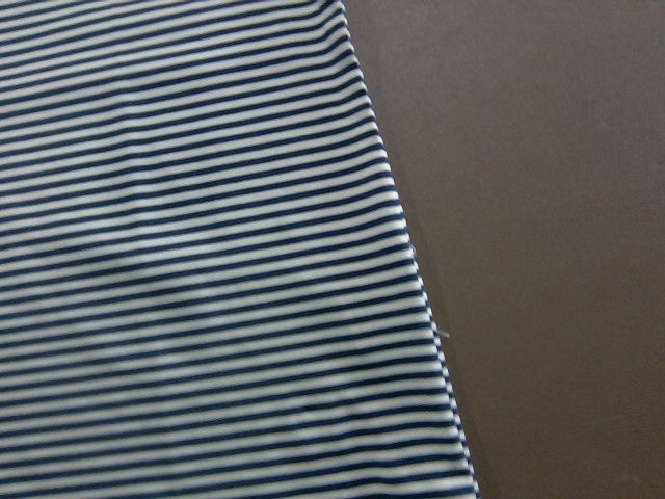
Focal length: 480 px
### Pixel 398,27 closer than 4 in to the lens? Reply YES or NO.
NO

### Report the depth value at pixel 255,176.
8.7 in

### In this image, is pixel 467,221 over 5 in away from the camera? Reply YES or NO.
YES

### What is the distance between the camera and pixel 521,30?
8.4 in

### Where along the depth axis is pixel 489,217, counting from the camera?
8.0 in

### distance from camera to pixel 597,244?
7.8 in

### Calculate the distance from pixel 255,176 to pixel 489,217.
4.2 in

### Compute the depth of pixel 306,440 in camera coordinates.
7.8 in

